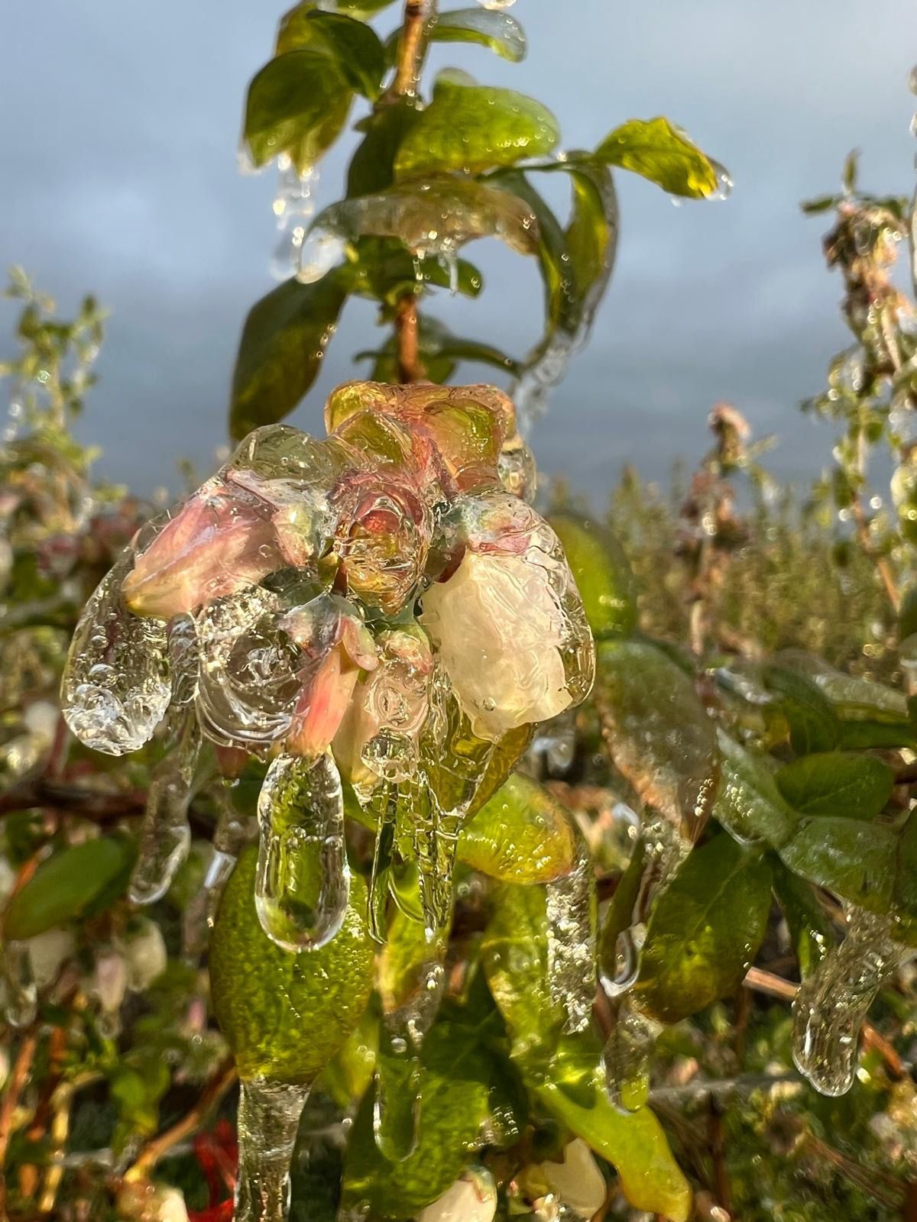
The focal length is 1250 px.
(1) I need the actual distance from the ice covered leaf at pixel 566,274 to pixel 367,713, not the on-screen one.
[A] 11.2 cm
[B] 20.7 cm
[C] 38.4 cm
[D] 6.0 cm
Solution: [D] 6.0 cm
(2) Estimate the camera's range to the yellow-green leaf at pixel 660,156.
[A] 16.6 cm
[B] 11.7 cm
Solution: [B] 11.7 cm
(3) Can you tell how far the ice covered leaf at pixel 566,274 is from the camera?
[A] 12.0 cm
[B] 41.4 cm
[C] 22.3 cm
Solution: [A] 12.0 cm
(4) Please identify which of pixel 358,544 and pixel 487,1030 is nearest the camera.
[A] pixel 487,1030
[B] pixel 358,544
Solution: [B] pixel 358,544
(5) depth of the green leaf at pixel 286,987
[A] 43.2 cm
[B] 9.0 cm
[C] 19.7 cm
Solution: [B] 9.0 cm
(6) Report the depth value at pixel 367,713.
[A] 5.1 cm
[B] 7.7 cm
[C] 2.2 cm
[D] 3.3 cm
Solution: [B] 7.7 cm
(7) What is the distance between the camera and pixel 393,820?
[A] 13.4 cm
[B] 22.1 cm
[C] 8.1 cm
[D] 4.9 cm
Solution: [C] 8.1 cm
